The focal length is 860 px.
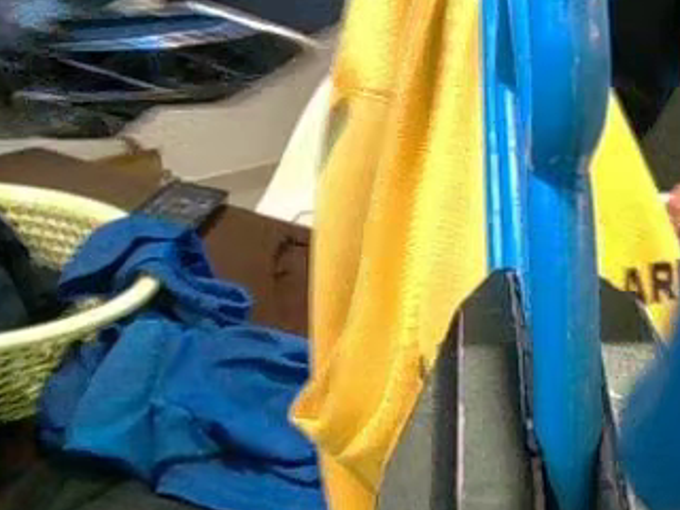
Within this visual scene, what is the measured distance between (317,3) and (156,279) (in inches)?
15.13

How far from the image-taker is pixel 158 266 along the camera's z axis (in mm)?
624

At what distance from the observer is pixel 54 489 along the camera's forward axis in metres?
0.496

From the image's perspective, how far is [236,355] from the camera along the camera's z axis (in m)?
0.556

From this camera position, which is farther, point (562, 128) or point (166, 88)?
point (166, 88)

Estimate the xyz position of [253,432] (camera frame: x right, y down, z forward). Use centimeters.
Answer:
(-4.7, 9.8, 50.7)

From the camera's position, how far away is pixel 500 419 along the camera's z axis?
7.5 cm

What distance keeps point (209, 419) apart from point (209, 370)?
4.0 cm

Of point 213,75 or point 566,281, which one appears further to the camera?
point 213,75

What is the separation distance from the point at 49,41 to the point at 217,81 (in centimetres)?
5.2

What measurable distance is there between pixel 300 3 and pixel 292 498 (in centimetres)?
30.1

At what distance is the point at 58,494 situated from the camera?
49.4 cm

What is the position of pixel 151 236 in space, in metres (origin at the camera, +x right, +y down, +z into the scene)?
(-0.134, -0.014, 0.655)

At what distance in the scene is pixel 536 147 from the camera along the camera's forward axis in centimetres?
7.3

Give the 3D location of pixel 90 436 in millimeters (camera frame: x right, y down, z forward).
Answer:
(-132, 97, 501)

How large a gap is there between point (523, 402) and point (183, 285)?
557 mm

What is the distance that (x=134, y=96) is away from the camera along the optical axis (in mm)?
247

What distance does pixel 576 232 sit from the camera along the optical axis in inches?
2.86

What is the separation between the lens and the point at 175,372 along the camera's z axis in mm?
542

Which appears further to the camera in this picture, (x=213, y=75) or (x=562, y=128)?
(x=213, y=75)
